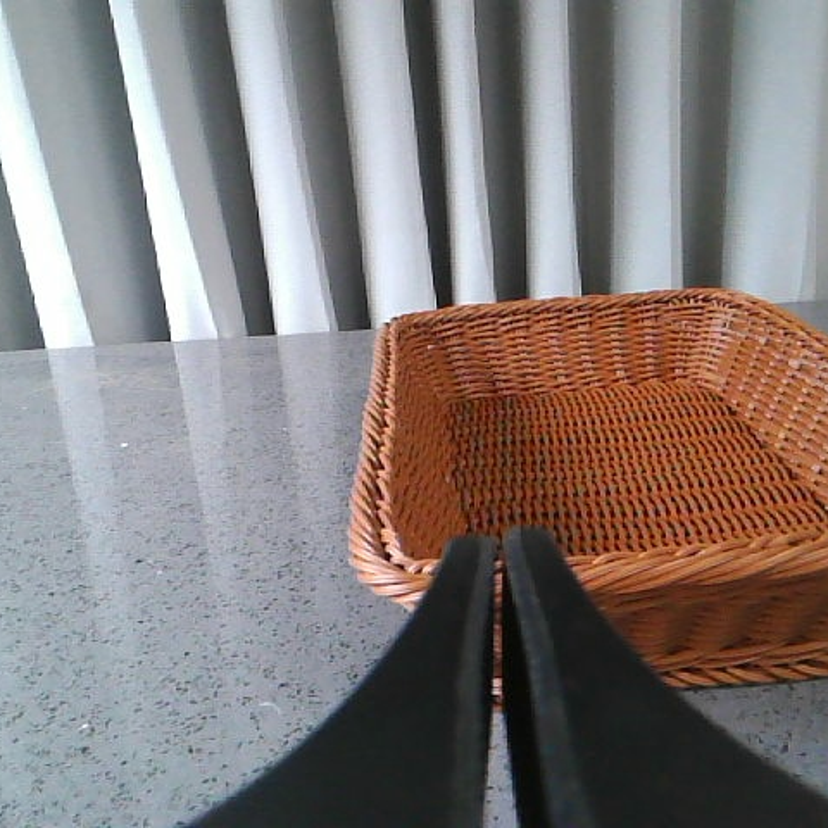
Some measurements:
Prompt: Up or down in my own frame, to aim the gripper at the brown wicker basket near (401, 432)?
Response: down

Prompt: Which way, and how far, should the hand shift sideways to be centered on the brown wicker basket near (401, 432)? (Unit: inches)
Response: left by 1.8

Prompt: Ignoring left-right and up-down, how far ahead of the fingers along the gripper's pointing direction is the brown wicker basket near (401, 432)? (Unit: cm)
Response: 24.4

